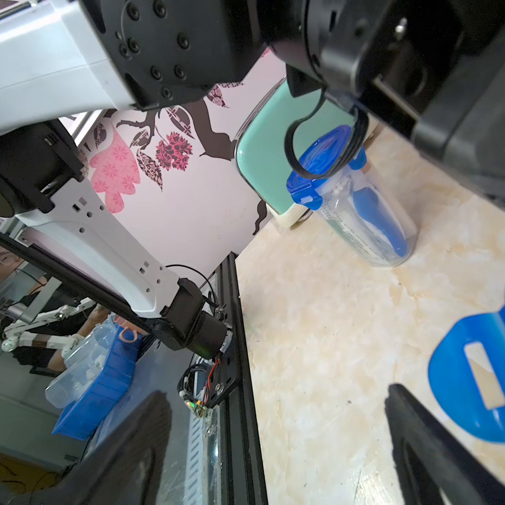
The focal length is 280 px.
The approach depth from the fingertips to the lid clip @ (311, 200) is about 0.205m.
To line the gripper up with the lid clip @ (311, 200), it needs to move 0.032m right.
The distance separating the blue toothbrush @ (381, 223) from the fingertips is 0.243m.
